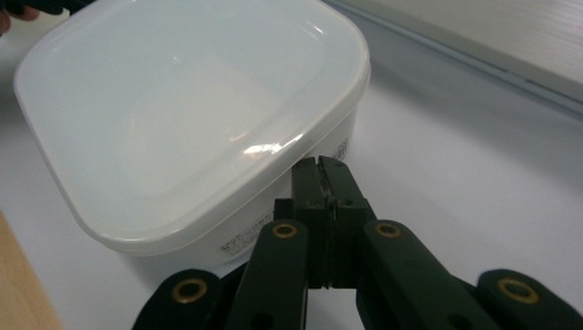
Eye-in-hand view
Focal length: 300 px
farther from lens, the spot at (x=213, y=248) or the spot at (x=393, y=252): spot at (x=213, y=248)
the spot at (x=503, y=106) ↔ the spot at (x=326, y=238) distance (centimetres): 14.1
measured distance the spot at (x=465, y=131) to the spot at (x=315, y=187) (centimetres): 11.2
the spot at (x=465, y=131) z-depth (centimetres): 15.5
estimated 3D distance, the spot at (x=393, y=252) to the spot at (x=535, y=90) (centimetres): 15.2
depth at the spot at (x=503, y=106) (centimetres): 15.8
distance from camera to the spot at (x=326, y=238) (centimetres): 7.7
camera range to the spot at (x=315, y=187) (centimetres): 8.6
